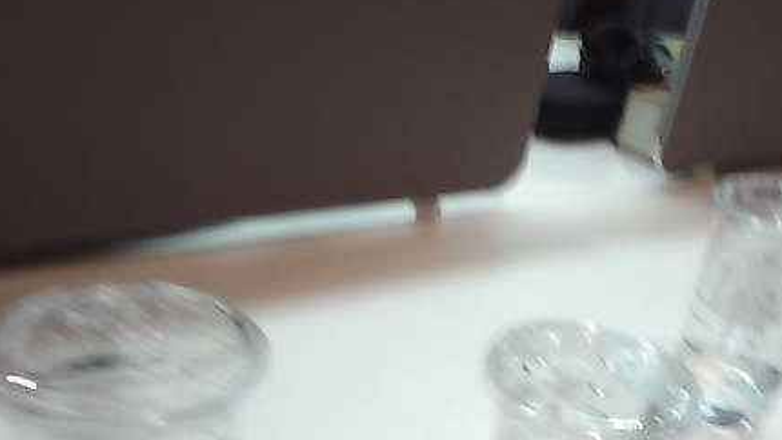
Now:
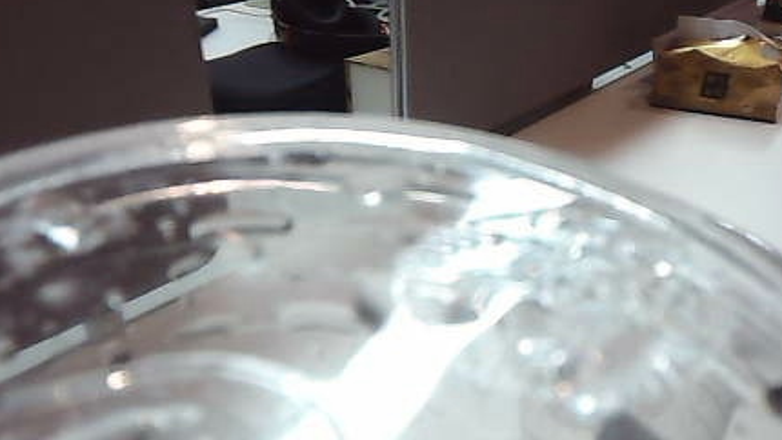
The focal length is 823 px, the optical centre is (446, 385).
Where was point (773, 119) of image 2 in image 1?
out of view
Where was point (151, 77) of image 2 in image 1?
[512, 67]
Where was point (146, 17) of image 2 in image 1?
[522, 28]
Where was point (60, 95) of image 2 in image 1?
[460, 65]
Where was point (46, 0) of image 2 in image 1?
[474, 6]
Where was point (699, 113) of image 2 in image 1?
out of view
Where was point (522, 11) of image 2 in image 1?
[777, 84]
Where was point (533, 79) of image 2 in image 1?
[772, 138]
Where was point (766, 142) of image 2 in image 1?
out of view
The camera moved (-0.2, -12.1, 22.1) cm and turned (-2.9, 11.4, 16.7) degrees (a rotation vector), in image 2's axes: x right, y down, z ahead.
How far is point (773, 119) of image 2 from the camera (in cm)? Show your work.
In image 1: out of view, so can't triangulate
Estimated depth ≈ 88.1 cm
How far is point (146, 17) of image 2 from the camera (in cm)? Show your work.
In image 1: (522, 28)
Lens distortion: small
With the camera's turn undone = (522, 28) rotated by (2.9, -11.4, -16.7) degrees = (243, -11)
Shift in x = 243 - 146 = 97 px
Pixels from centre = 243 - 446 = -203 px
Depth = (focal length · move right - pixels from centre · move ahead) / shift = (823 · (-0.2) - (-203) · 22.1) / 97 = (-164.6 - (-4486.3)) / 97 = 4321.7 / 97 = 44.6 cm
